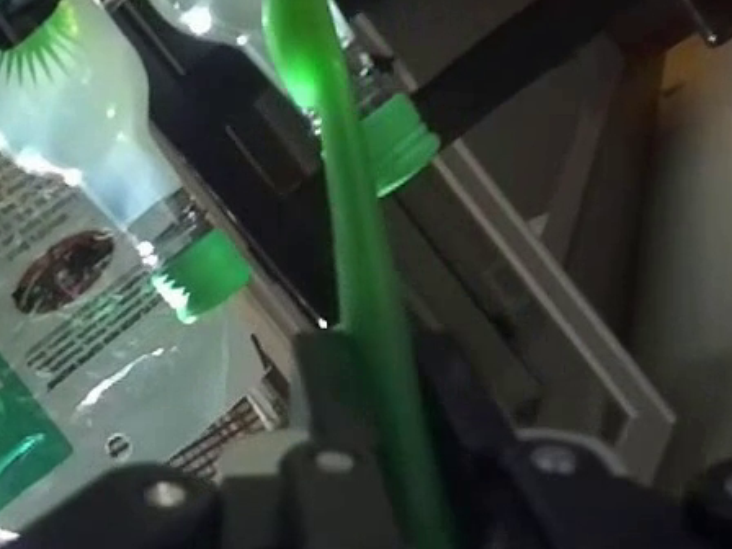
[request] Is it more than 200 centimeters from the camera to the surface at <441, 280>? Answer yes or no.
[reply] yes
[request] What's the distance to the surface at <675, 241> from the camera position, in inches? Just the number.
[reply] 160.8
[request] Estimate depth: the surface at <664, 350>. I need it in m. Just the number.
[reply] 3.459
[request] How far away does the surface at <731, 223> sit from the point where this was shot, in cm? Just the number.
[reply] 395.6
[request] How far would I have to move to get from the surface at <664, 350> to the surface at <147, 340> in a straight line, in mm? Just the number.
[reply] 3152
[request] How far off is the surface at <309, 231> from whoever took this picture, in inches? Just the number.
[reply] 36.5
